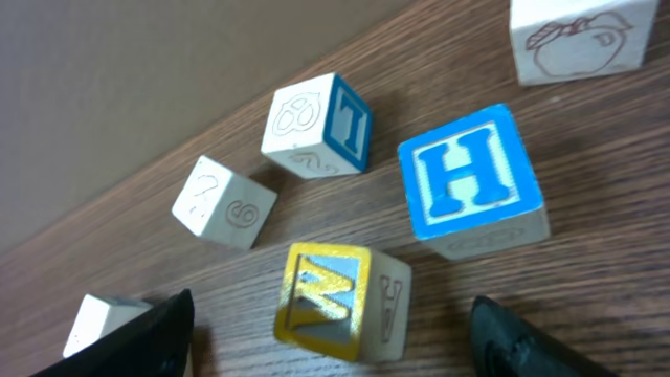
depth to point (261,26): 17 centimeters
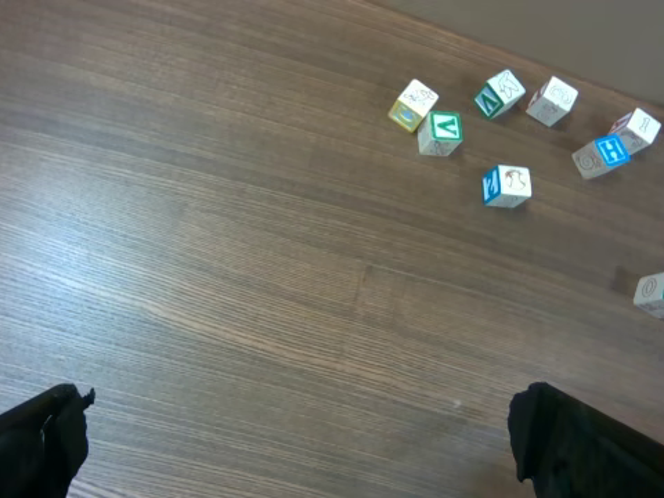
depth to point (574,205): 46 centimeters
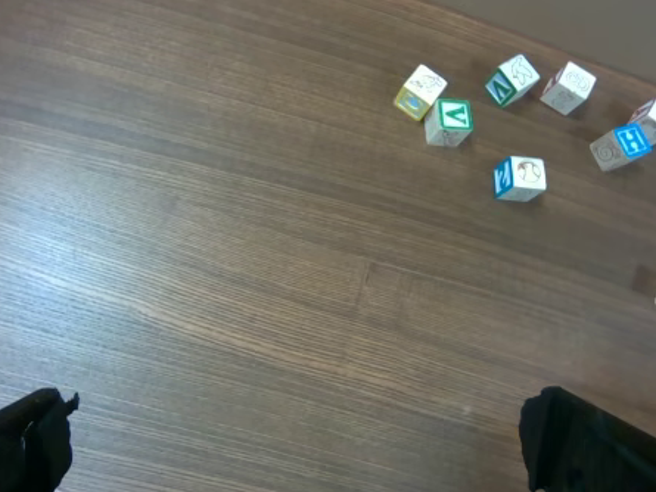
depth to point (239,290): 37 centimeters
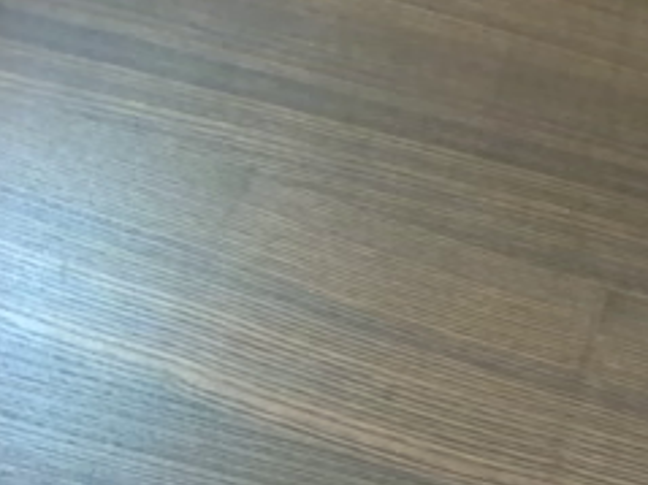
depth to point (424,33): 42 centimeters
